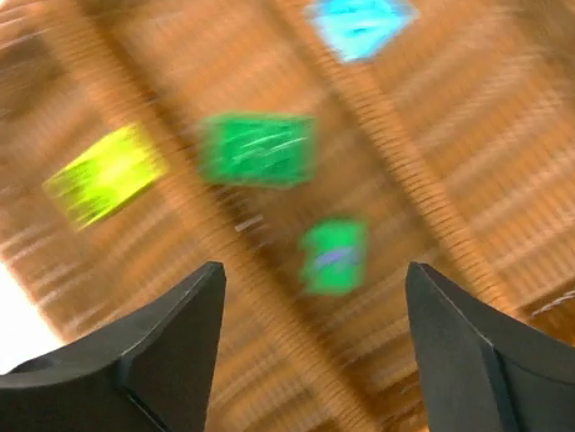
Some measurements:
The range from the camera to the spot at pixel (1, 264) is 0.25 meters.
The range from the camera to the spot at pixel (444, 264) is 0.25 meters.
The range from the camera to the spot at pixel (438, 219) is 0.23 meters.
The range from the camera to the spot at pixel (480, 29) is 0.23 meters.
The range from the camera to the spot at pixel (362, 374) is 0.27 meters.
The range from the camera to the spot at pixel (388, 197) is 0.25 meters.
